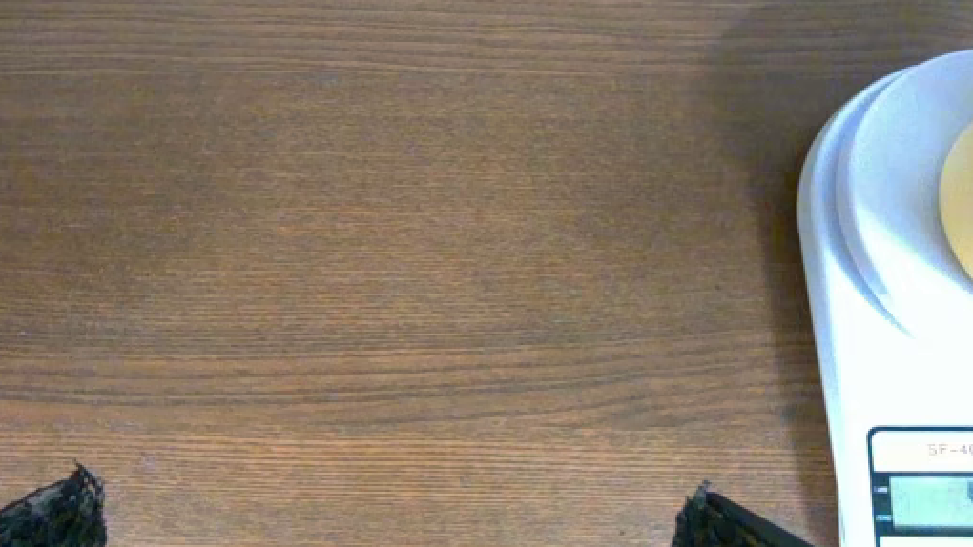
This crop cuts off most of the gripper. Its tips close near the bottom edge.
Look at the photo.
The forward offset of the display at pixel (935, 500) from the gripper's fingertips along the approach axis is 4.3 inches.
Looking through the camera, the scale at pixel (909, 321) is about 9.5 inches away.
Compared with the jaws, the display at pixel (935, 500) is off to the right.
In the left-right direction, the scale at pixel (909, 321) is displaced from the claw by 7.9 inches to the right.
